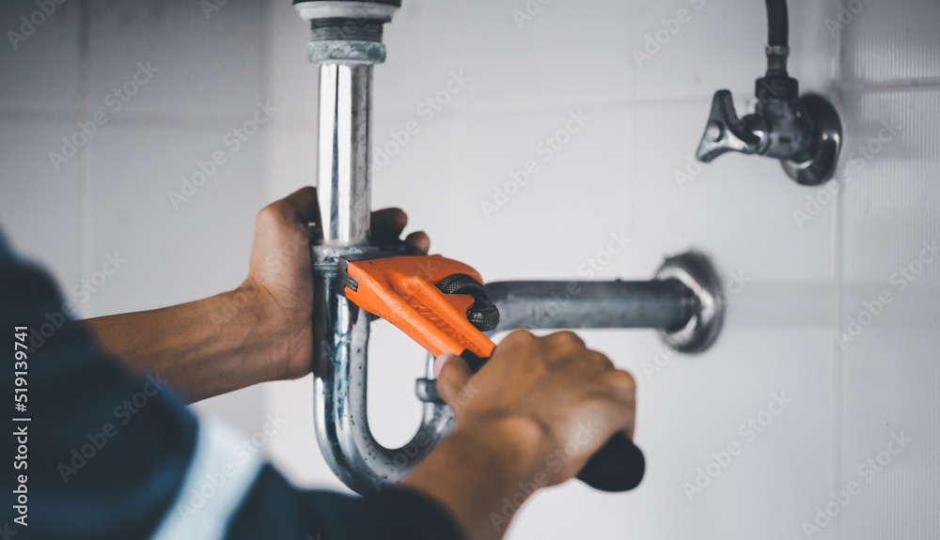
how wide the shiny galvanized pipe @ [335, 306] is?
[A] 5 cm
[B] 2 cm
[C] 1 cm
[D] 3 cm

D

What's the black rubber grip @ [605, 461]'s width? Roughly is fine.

3 cm.

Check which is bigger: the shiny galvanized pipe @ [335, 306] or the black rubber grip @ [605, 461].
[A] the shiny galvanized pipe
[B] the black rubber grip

A

